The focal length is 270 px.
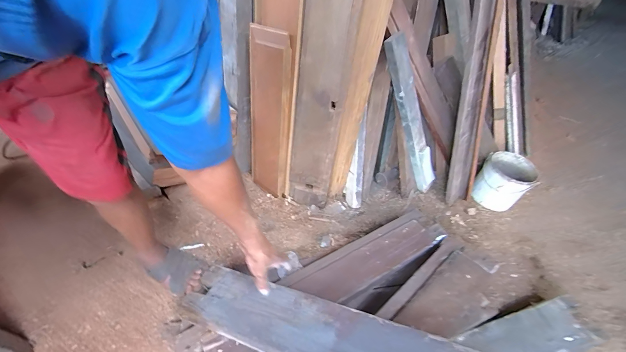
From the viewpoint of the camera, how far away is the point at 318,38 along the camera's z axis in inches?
29.49

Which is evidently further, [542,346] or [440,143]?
[440,143]

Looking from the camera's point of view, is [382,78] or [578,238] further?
[578,238]

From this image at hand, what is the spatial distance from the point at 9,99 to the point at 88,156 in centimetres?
12.8

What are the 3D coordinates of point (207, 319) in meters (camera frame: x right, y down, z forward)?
(-0.245, 0.333, 0.634)

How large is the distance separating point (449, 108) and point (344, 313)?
0.879 m

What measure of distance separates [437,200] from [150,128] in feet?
3.618

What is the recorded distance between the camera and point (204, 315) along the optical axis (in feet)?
2.099

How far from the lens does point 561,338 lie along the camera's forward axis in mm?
711

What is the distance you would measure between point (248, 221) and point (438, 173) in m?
1.007

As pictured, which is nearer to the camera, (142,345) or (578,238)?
(142,345)

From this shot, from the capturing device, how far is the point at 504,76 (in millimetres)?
1089

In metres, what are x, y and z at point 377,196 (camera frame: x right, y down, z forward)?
(0.274, 0.087, 1.164)

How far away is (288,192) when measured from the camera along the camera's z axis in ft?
3.552

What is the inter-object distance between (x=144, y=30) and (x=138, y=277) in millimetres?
897

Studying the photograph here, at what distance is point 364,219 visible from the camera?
1069 millimetres

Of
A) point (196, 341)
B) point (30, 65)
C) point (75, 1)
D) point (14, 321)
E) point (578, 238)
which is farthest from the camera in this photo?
point (578, 238)

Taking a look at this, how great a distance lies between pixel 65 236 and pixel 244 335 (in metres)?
0.869

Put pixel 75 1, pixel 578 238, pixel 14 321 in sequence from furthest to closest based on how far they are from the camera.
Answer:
1. pixel 578 238
2. pixel 14 321
3. pixel 75 1

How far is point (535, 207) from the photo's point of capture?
1.227 meters

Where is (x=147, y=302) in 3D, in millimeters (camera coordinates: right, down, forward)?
(-487, 371, 804)

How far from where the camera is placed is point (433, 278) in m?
0.731

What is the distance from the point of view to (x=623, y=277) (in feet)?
3.204
